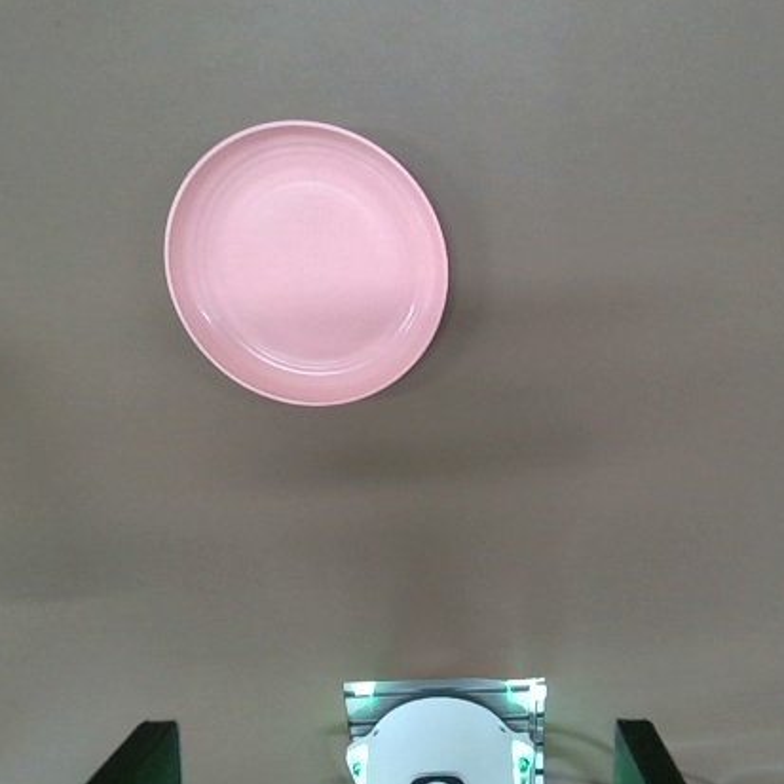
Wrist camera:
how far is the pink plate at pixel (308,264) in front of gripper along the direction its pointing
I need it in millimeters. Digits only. 388
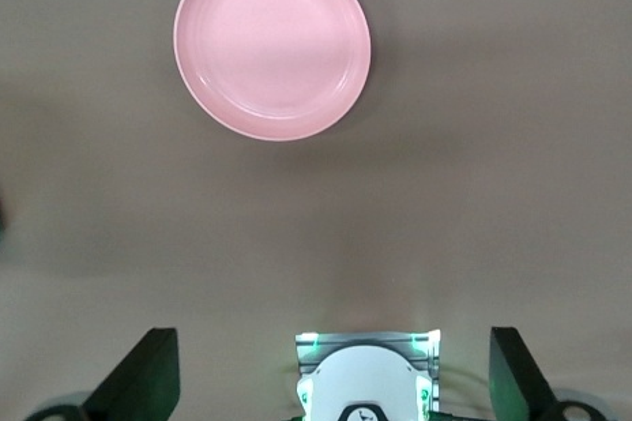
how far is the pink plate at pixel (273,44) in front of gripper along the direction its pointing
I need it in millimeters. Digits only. 402
